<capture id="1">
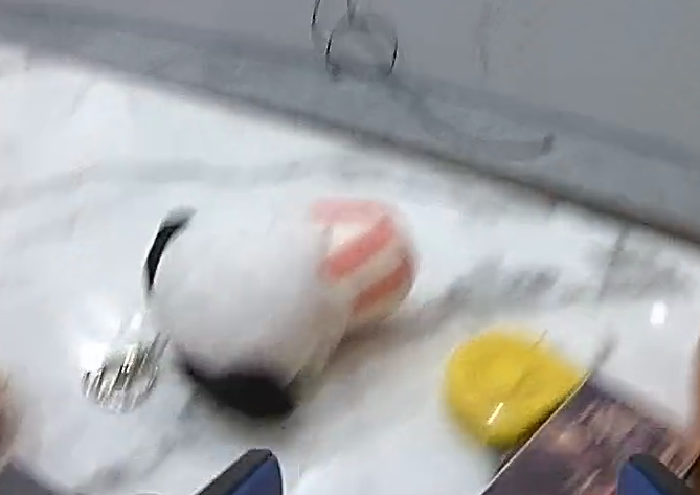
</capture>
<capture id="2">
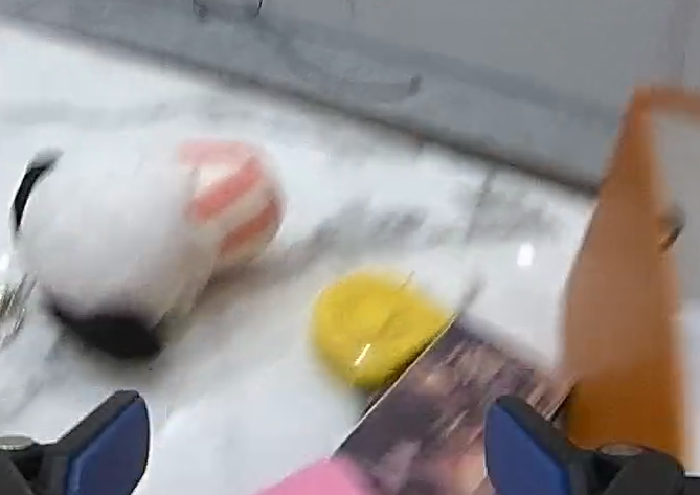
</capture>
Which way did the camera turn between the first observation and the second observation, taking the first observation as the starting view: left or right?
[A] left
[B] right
B
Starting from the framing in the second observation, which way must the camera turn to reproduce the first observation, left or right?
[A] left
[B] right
A
